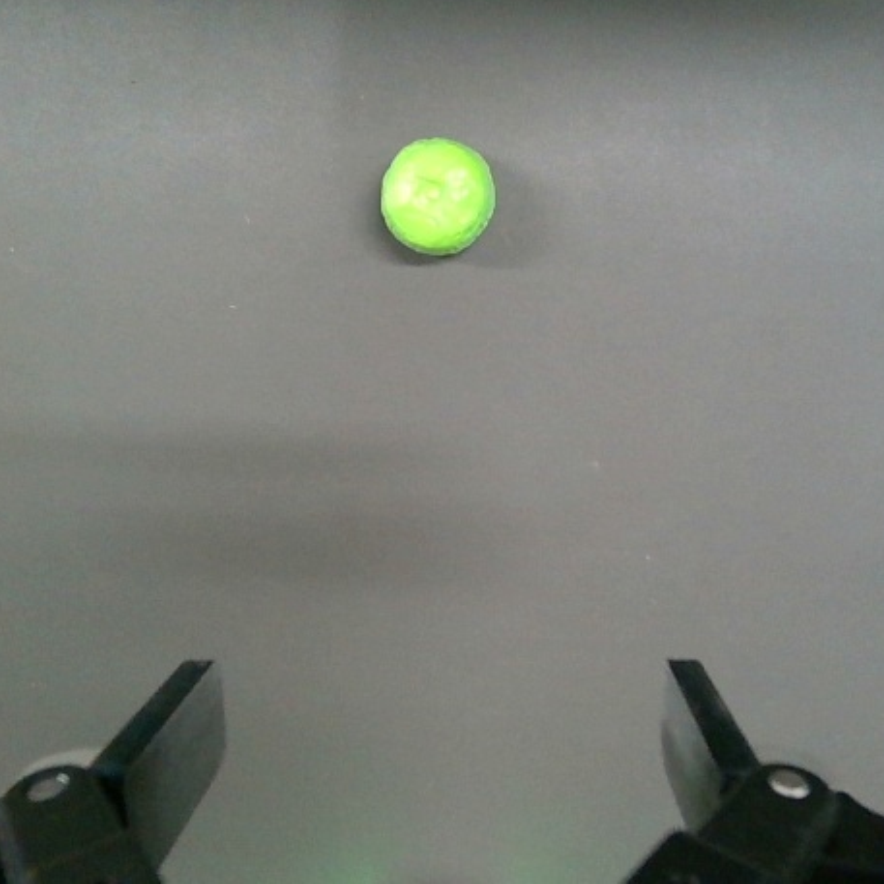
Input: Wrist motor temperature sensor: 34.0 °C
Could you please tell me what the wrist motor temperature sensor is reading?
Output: It reads 34.0 °C.
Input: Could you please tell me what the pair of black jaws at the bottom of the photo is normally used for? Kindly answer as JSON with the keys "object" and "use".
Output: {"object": "gripper jaws", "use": "grasping and holding objects"}
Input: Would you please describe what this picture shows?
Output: A small, round, bright green object rests on a plain grey surface, with the two dark jaws of an open gripper visible at the bottom corners.
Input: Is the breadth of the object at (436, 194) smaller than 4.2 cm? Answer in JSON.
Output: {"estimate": false}
